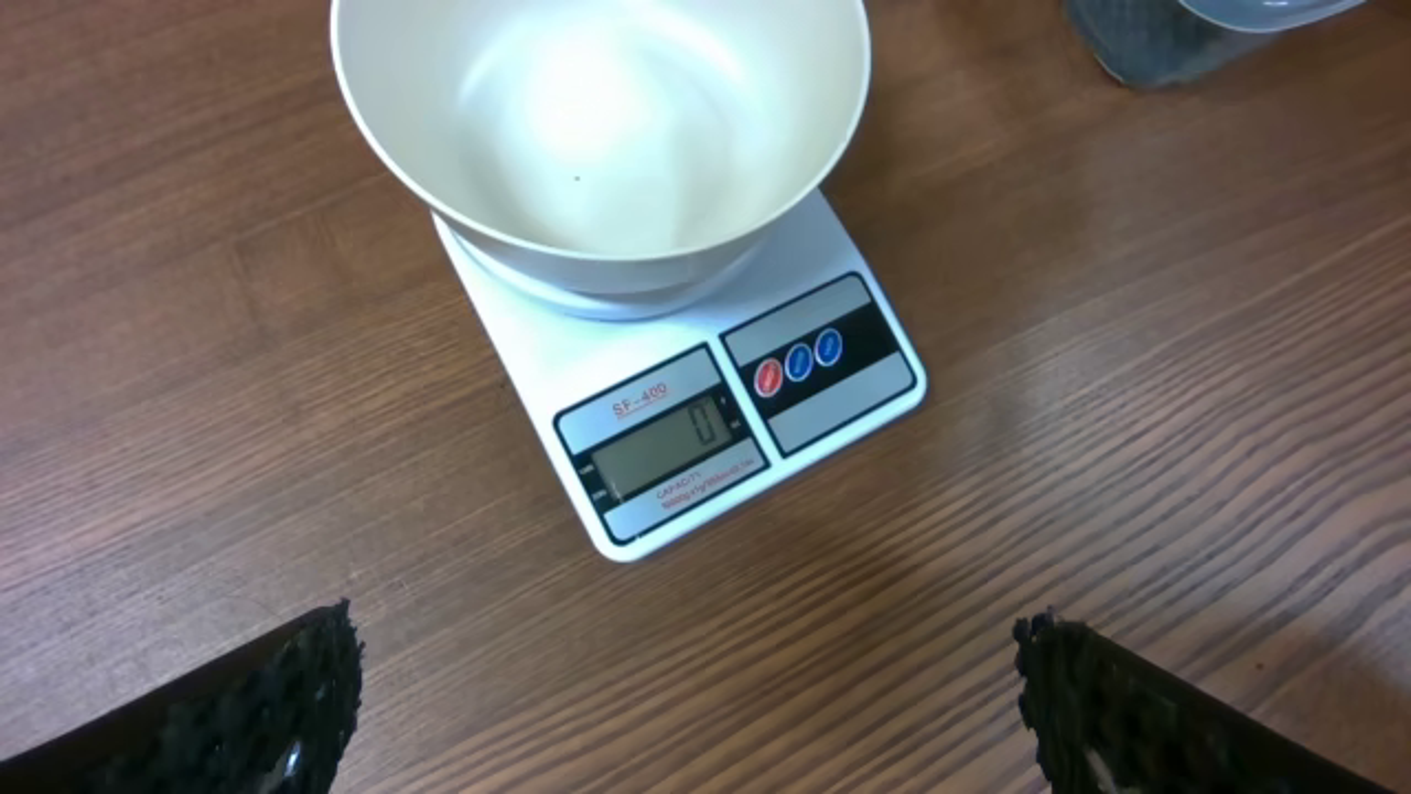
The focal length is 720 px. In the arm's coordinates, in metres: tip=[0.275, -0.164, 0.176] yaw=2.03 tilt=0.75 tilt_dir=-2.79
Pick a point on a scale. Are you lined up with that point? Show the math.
Scale: at (697, 387)
Spot straight below the gripper: (657, 626)
Error right in the picture ~ 0.013 m
Error up in the picture ~ 0.089 m
Picture right, in the arm's axes = (cos(yaw), sin(yaw)) = (cos(2.03), sin(2.03)) = (-0.443, 0.896)
Picture up, in the arm's axes = (-sin(yaw), cos(yaw)) = (-0.896, -0.443)
Move = error right * picture right + error up * picture up = 0.013 * (-0.443, 0.896) + 0.089 * (-0.896, -0.443) = (-0.086, -0.028) m
New position = tip + move = (0.275, -0.164) + (-0.086, -0.028) = (0.189, -0.192) m
Length of the move = sqrt((-0.086)**2 + (-0.028)**2) = 0.090 m
Lined up (within 0.02 m)? 0.090 >= 0.02, so no
